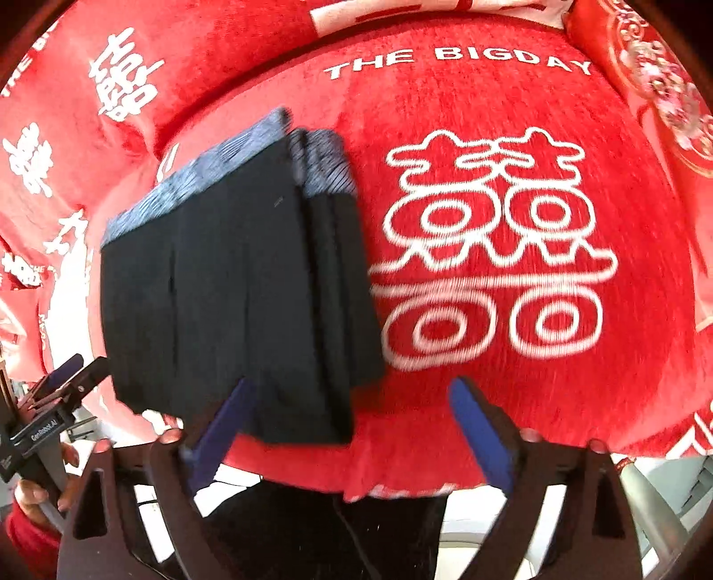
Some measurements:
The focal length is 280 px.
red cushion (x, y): <513, 379>
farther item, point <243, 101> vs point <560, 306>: Point <243, 101>.
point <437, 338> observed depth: 18.1cm.
